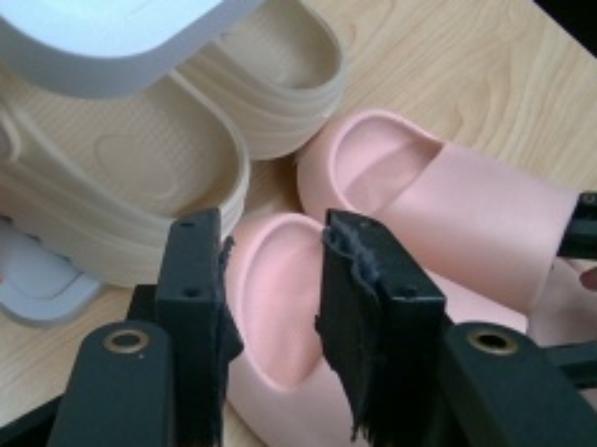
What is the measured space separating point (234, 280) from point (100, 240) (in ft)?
0.20

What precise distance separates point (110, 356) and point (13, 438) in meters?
0.01

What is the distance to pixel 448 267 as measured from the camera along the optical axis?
28.6 centimetres

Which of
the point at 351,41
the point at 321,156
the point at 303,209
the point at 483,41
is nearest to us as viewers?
the point at 321,156

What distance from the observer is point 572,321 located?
35.8 cm

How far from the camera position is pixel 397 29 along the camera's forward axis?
0.45 m

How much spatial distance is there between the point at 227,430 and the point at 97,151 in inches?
5.49

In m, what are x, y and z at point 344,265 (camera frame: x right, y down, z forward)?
(0.008, 0.007, 0.097)

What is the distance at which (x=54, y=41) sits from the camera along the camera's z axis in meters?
0.10

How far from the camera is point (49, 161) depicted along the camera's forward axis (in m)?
0.20

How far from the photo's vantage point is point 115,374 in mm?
65

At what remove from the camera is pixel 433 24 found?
0.48m

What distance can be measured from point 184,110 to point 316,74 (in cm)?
9.0

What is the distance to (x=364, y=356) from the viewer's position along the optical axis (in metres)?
0.09

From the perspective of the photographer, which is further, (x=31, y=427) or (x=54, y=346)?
(x=54, y=346)

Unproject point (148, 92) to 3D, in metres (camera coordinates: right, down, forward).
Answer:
(-0.068, -0.059, 0.244)

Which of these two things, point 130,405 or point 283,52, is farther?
point 283,52

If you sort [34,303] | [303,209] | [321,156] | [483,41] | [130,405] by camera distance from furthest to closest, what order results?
1. [483,41]
2. [303,209]
3. [321,156]
4. [34,303]
5. [130,405]

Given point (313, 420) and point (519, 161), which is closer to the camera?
point (313, 420)

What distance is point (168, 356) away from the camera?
7.0 centimetres

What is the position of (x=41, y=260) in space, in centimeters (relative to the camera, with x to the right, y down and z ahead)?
(-11.6, 1.7, 23.6)

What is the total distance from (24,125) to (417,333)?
0.17 meters

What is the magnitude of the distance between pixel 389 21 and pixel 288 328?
290mm
